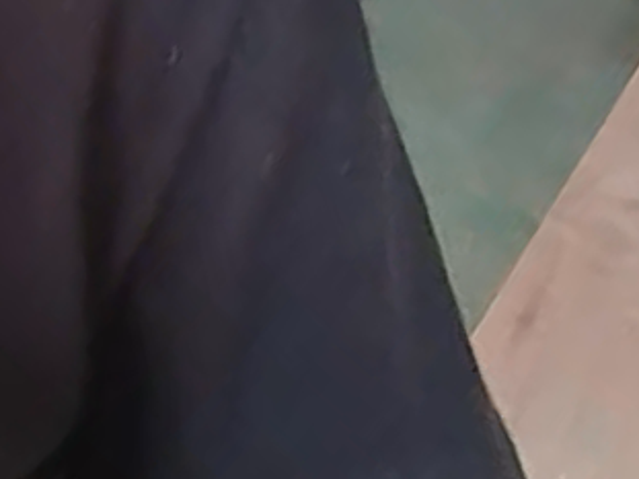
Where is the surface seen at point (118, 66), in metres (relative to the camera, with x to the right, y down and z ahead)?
(-0.033, -0.028, 0.192)

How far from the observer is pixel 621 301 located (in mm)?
776

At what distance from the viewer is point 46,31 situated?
0.188m

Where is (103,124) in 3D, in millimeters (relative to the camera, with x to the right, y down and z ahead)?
(-36, -19, 195)

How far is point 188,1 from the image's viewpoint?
0.633 feet

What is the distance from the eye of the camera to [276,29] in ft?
0.668

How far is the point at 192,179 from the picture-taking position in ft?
0.658

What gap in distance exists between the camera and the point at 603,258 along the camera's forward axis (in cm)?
79.5

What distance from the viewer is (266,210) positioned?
0.206 m

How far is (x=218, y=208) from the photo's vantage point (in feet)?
0.665

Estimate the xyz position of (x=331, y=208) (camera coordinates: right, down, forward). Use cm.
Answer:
(0.2, -0.6, 21.7)

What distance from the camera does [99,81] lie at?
19.2cm

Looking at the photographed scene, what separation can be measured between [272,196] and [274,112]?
1.5 cm
